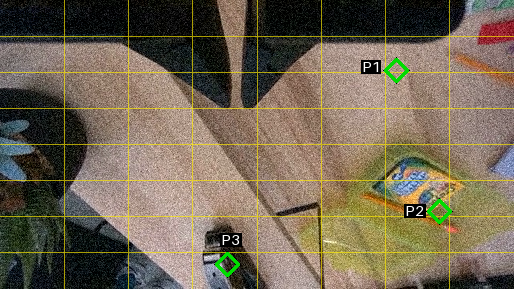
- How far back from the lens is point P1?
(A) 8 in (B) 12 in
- (B)
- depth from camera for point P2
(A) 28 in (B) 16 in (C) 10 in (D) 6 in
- (B)
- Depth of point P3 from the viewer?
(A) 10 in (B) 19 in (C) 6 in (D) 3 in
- (A)
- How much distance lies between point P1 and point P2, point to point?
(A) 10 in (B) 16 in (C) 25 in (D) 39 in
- (A)
